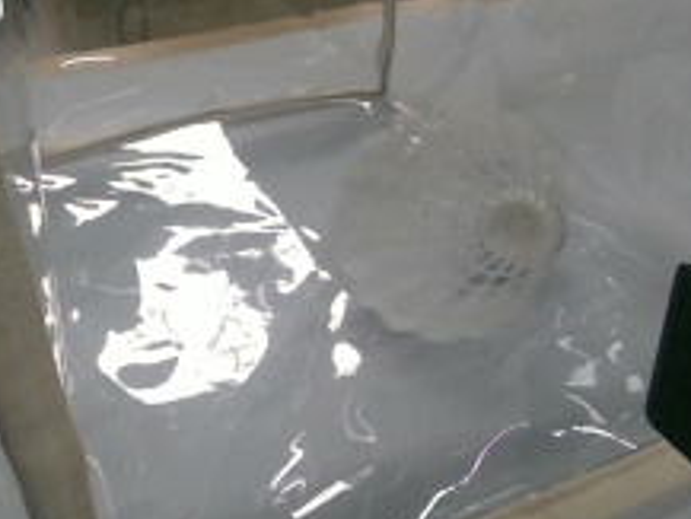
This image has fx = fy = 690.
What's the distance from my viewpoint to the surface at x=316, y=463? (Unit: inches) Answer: around 6.7 in
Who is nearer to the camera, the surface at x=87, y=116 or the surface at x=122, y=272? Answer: the surface at x=122, y=272
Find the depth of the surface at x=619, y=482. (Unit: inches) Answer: around 6.3 in
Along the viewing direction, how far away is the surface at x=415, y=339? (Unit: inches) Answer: around 8.3 in
